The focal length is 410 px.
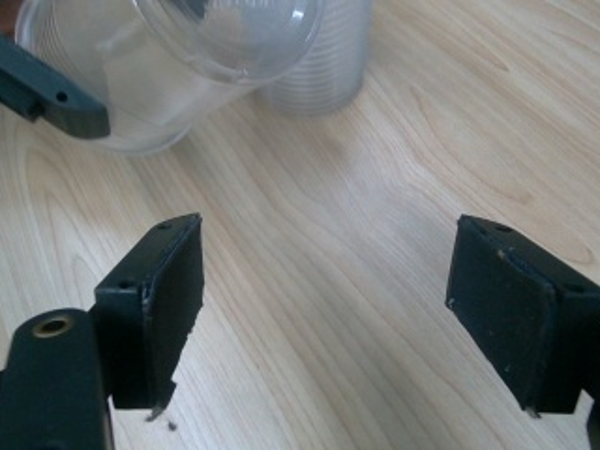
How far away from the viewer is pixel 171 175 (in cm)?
24.3

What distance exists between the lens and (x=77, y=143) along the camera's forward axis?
256 mm

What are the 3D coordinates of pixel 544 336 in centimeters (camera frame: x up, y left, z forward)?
(-1.9, -4.1, 7.0)

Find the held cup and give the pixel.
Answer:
[171,57]

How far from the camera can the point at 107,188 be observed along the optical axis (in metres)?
0.24

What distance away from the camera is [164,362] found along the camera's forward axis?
7.3 centimetres

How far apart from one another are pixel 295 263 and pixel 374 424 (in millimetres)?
84

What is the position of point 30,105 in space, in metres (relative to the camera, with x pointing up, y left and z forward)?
(0.036, 0.081, 0.120)

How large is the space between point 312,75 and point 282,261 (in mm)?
104

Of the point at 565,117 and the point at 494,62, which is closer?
the point at 565,117

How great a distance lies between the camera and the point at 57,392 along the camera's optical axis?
0.166 ft

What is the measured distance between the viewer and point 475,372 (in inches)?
7.49

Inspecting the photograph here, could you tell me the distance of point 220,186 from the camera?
23.8 centimetres

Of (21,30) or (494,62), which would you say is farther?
(494,62)

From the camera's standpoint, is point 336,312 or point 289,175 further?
point 289,175

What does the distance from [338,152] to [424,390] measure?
136 millimetres

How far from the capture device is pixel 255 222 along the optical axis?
227mm

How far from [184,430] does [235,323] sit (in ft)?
0.17
